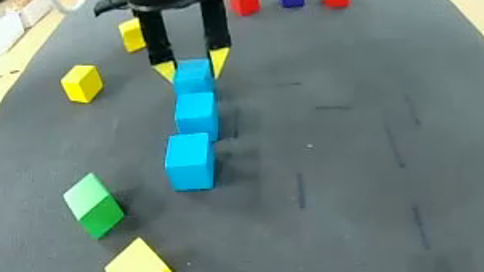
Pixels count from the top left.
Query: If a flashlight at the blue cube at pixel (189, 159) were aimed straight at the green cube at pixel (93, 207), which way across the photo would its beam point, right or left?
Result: left
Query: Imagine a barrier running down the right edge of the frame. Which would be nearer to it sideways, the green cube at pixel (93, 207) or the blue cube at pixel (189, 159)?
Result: the blue cube
